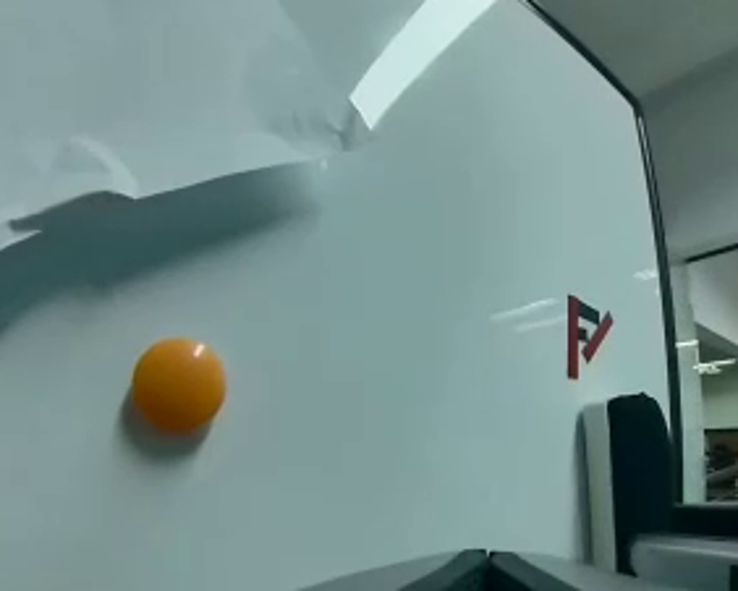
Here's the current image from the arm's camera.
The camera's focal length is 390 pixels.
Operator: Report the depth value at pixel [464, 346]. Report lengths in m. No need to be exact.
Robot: 0.19 meters.
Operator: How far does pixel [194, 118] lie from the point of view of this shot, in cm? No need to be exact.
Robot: 15 centimeters.
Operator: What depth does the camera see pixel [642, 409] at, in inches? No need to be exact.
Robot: 8 inches.
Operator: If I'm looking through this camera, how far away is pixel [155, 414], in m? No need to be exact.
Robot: 0.12 meters.
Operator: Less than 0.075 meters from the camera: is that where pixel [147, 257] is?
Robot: No.
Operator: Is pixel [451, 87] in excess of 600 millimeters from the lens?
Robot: No.
